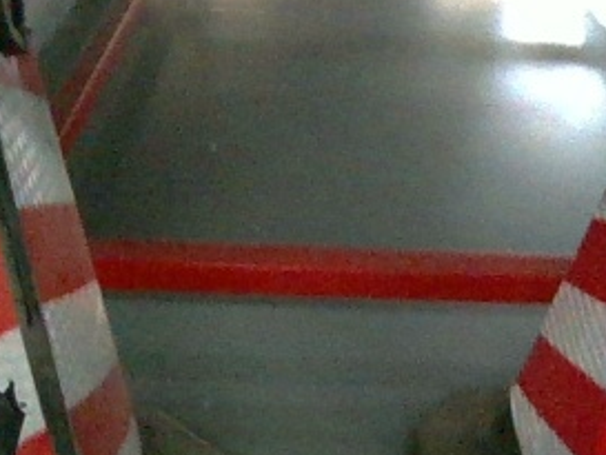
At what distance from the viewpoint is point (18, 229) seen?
466mm

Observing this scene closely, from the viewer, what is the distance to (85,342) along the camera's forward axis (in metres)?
0.572

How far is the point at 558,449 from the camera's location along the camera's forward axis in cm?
71.4

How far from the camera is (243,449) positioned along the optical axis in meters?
0.908

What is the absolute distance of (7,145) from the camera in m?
0.455

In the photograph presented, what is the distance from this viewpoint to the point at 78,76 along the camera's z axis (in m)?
1.331
